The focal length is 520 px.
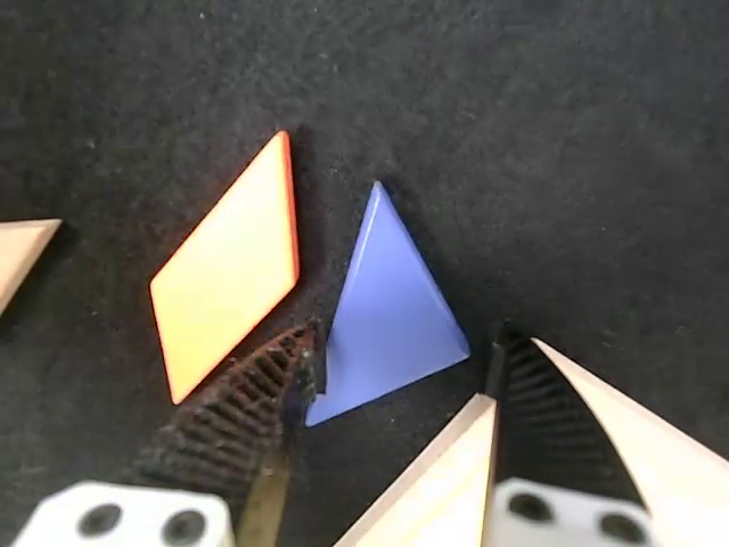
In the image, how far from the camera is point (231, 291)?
0.132 m

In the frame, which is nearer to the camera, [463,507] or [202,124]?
[202,124]

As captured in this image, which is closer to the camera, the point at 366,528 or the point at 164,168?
the point at 164,168

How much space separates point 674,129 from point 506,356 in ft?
0.210

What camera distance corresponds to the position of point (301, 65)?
114mm

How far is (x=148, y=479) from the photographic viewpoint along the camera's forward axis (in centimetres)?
8.1

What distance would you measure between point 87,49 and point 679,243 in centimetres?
14.5

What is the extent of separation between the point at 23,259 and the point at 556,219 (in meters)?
0.132

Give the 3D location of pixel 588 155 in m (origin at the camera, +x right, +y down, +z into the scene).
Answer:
(0.053, -0.025, 0.120)

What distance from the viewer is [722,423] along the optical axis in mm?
146

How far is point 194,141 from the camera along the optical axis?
0.120m

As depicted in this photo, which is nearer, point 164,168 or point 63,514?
point 63,514

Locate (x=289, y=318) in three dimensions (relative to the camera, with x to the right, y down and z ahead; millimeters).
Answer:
(-18, 14, 137)

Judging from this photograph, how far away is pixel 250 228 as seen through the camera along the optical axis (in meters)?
0.126

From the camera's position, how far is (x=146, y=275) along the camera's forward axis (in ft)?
0.434

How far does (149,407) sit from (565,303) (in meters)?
0.117

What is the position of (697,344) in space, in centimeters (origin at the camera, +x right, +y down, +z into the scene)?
(9.0, 2.1, 13.7)

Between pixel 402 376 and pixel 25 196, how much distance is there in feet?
0.344

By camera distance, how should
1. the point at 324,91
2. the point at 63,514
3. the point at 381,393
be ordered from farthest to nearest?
the point at 381,393 > the point at 324,91 > the point at 63,514

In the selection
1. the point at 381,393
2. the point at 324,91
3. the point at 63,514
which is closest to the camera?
the point at 63,514

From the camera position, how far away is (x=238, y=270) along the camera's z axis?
13.0 centimetres

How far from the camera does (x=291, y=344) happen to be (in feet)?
0.391

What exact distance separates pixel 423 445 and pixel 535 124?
0.305ft
